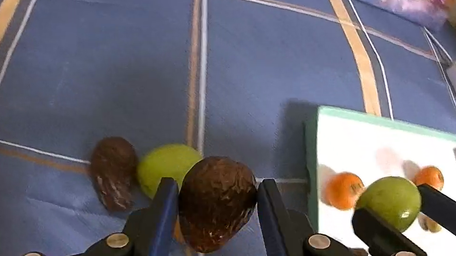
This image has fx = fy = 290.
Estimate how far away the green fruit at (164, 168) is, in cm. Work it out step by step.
Physical size ≈ 5.0 cm
Edge pixels: (138, 178), (201, 155)
Size in the image = √((201 - 138)² + (178 - 155)²) = 67 px
Depth = focal length × physical size / size in the image = 290 × 5.0 / 67 = 21.6 cm
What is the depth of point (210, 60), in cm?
28.8
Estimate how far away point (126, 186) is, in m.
0.199
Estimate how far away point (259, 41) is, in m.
0.315
